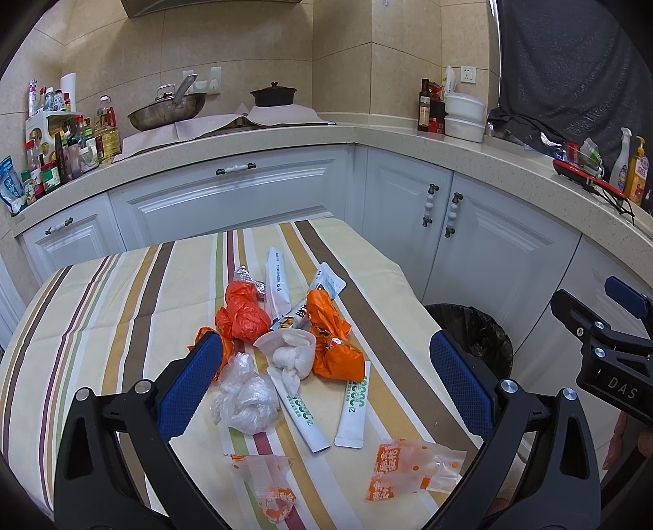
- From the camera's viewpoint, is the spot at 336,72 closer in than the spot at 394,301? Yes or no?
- No.
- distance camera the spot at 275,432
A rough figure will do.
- The distance from the camera to the spot at 275,432 is 7 inches.
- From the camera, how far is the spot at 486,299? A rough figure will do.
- The distance between the lens and the spot at 486,299 is 21 inches.
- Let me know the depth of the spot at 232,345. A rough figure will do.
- Along the camera's viewing axis, the spot at 232,345 is 9 inches out.
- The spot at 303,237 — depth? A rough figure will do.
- Seen from the camera, the spot at 303,237 lies at a depth of 18 inches.
